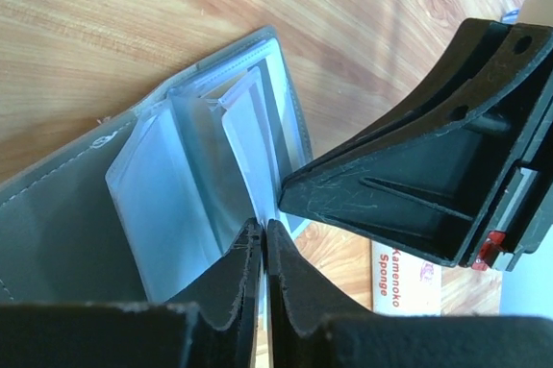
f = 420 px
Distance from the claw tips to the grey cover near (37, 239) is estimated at 72 mm.
